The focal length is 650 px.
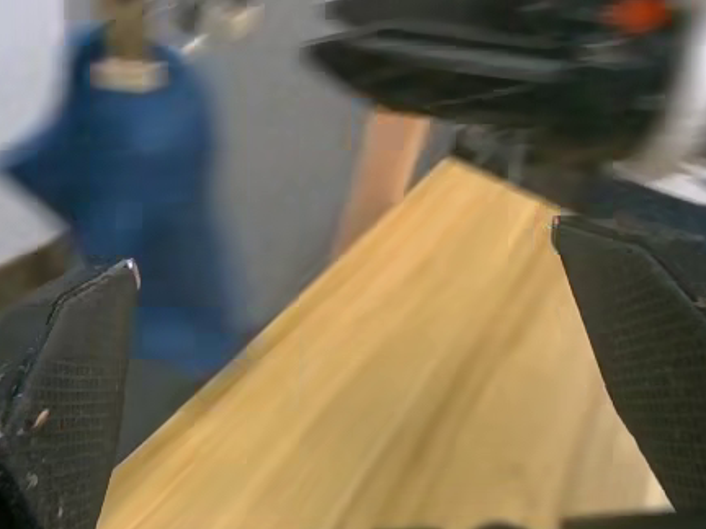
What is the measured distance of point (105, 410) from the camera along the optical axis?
0.09m

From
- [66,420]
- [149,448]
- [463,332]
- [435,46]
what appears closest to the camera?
[66,420]

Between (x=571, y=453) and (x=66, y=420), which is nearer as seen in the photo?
(x=66, y=420)

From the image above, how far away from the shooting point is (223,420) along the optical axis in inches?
13.87

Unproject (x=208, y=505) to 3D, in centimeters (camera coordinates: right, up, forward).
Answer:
(-7.0, -11.7, 31.6)

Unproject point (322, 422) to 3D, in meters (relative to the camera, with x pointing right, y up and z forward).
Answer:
(-0.017, -0.088, 0.371)

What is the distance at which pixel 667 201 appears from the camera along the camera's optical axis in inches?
32.39

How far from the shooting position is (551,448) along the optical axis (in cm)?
40.2

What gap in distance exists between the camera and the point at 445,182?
1.991 ft

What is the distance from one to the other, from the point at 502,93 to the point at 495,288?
1.084ft

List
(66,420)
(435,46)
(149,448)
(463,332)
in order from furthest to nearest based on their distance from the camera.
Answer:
(463,332) → (149,448) → (435,46) → (66,420)

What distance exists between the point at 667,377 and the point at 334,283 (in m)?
0.39

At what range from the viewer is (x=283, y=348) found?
403mm

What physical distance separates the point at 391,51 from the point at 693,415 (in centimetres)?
13.7

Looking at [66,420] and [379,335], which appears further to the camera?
[379,335]

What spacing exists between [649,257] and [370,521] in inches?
11.18

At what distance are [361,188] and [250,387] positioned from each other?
9.76 inches

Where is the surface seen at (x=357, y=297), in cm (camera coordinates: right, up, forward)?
(0.3, -2.3, 45.6)

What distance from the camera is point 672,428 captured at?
0.08 metres

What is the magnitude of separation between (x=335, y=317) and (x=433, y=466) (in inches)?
4.56

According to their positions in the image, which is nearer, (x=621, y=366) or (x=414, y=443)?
(x=621, y=366)

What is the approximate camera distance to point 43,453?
6.6 cm

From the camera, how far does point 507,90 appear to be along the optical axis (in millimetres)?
184
